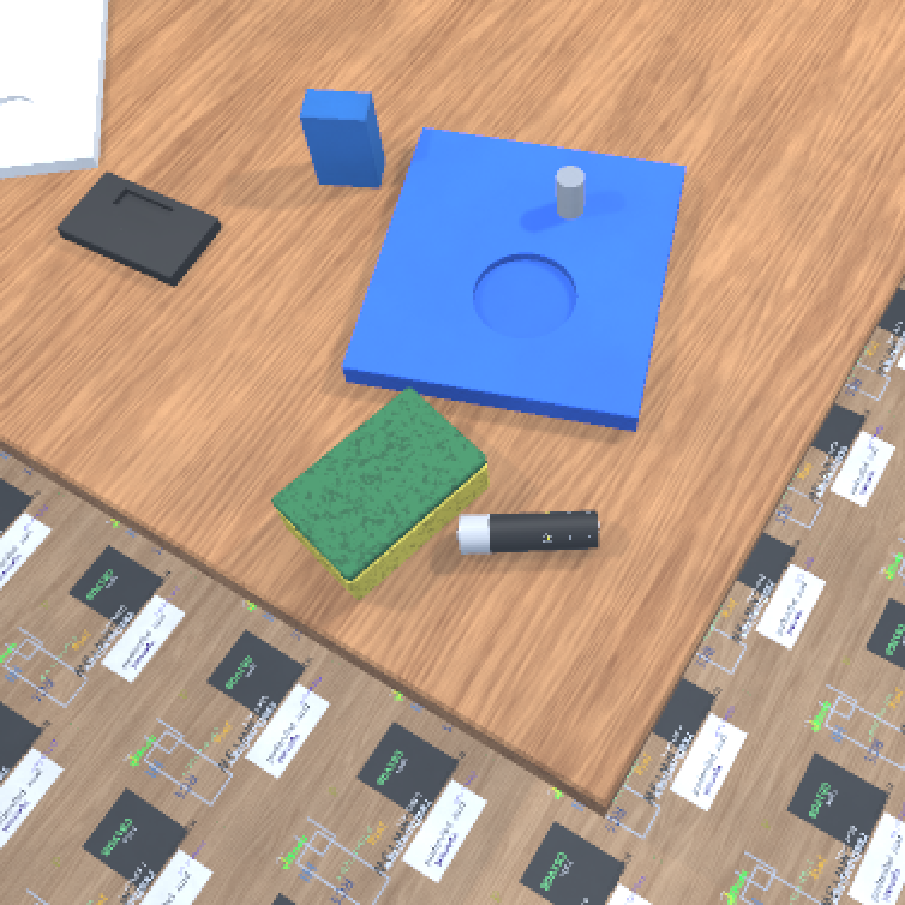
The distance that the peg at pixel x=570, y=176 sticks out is 2.6 cm.
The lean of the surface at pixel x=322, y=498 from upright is 90 deg.
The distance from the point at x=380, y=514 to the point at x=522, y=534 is 6.6 cm.
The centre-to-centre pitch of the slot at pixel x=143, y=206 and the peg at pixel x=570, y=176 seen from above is 23.7 cm.
